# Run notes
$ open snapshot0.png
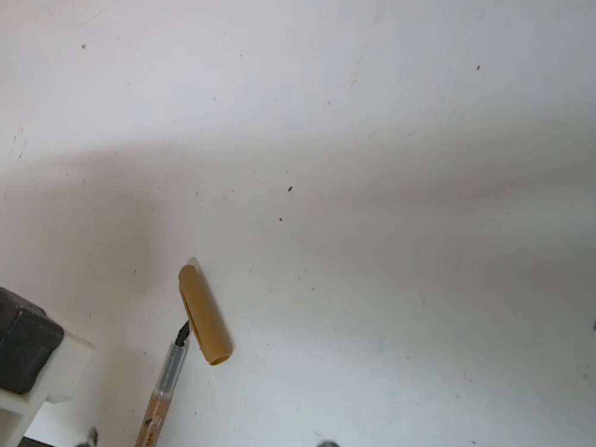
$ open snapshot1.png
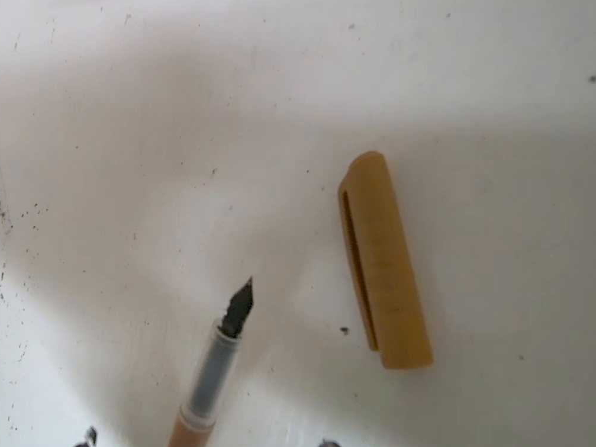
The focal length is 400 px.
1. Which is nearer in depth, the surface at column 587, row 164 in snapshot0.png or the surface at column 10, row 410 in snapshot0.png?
the surface at column 10, row 410 in snapshot0.png
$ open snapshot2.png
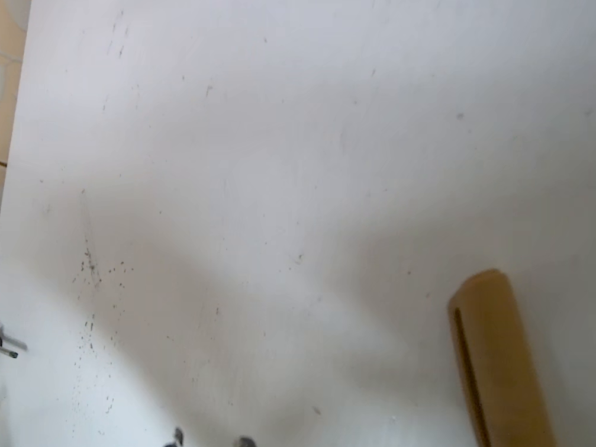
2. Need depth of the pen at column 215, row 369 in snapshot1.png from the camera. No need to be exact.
0.12 m
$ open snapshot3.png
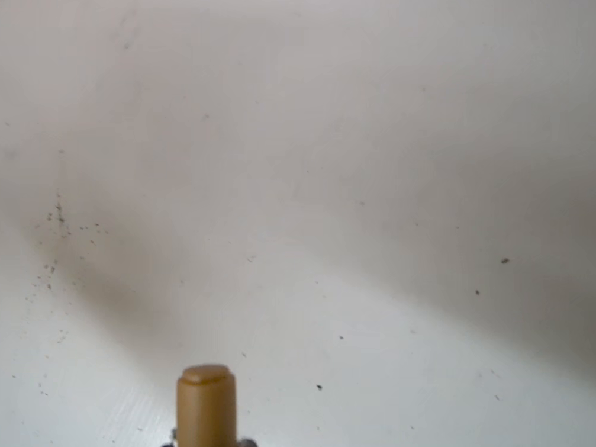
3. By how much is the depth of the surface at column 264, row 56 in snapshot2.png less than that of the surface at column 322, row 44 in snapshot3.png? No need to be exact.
0.07 m
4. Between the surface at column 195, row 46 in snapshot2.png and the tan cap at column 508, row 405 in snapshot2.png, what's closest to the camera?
the tan cap at column 508, row 405 in snapshot2.png
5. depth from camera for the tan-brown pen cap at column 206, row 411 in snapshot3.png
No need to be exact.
0.08 m
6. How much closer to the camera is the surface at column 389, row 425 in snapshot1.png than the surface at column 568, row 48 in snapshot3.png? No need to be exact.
0.09 m
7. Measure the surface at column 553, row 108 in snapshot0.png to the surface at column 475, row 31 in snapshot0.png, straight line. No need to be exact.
0.05 m
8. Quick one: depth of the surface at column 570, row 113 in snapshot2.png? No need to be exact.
0.12 m
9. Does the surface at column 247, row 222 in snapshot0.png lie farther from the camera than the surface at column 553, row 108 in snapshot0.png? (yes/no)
yes
